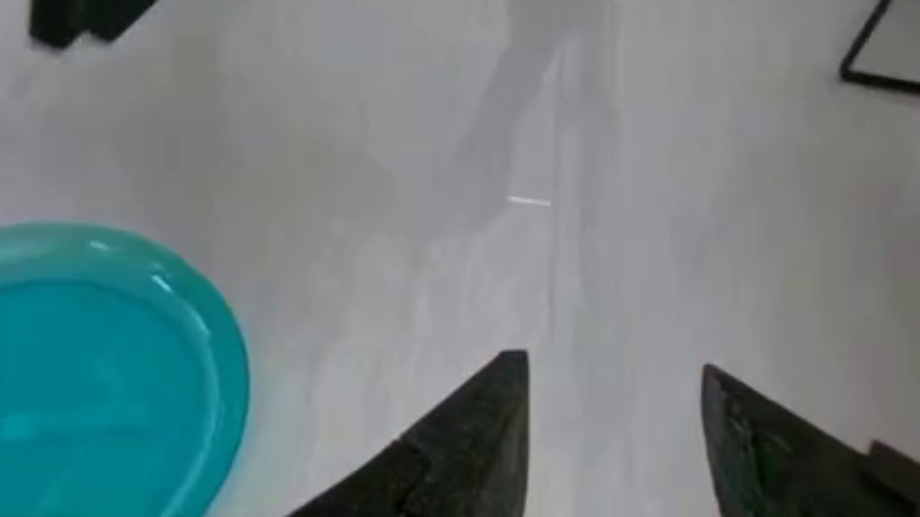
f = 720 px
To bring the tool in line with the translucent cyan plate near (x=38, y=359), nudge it left.
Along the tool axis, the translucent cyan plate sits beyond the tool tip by 133 mm.
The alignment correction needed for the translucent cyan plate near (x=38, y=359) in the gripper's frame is 193 mm to the left and 71 mm down.
